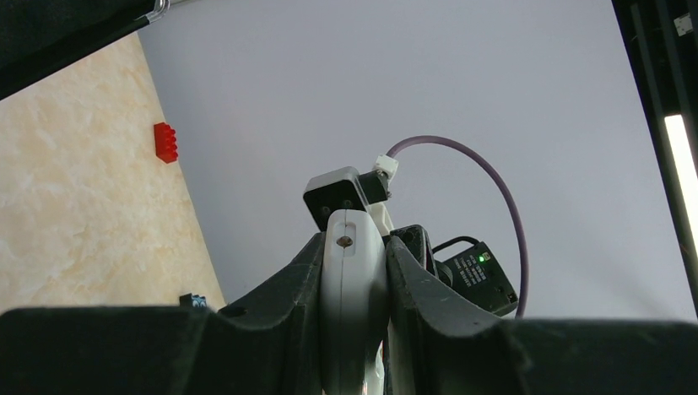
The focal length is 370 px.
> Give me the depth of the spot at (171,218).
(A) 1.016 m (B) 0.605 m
B
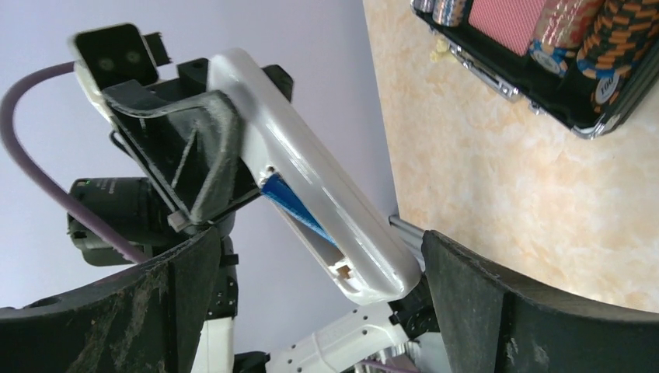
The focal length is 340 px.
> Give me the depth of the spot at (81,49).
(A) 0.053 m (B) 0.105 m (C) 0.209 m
C
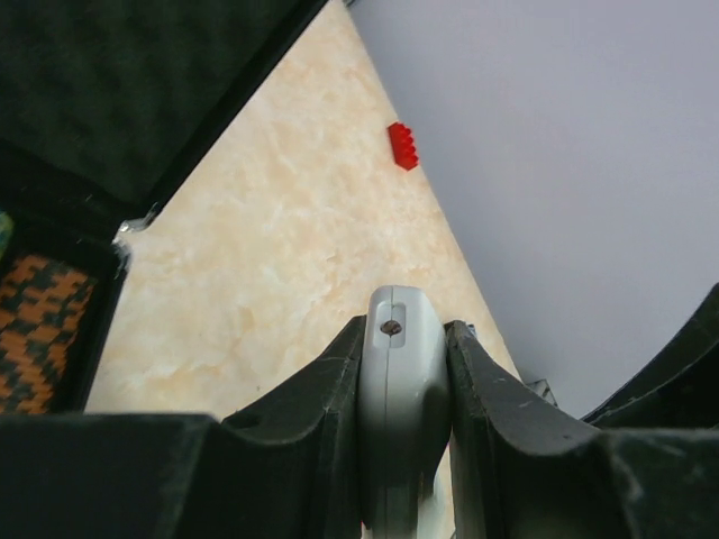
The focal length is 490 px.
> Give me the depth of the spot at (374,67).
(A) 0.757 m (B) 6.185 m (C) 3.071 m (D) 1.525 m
A
